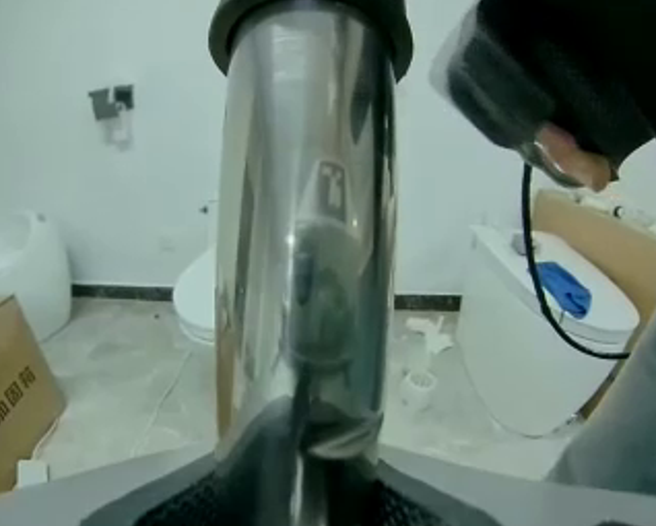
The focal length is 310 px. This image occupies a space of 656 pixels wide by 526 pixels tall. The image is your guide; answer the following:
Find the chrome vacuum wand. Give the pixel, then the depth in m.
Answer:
(310,242), 0.071 m

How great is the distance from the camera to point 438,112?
4.162 ft

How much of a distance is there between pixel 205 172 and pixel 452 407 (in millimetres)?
1382

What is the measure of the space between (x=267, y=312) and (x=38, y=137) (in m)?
1.903

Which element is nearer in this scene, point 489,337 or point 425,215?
point 489,337

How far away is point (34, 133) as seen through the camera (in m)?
1.120

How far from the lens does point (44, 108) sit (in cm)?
108.5

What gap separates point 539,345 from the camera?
2.468 feet

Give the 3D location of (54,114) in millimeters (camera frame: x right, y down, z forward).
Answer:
(-1296, -764, 1107)

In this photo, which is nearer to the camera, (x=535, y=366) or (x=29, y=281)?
(x=535, y=366)

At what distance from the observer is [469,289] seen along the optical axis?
1.209m

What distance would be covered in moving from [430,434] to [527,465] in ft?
1.057

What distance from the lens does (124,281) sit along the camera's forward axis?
149.8 cm

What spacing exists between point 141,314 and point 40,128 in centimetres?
111.3

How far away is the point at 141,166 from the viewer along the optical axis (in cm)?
126.5

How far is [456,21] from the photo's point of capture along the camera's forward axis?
1.117 metres

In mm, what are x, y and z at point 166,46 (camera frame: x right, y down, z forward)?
(-652, -940, 1076)

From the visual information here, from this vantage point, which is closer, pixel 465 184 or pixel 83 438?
pixel 83 438
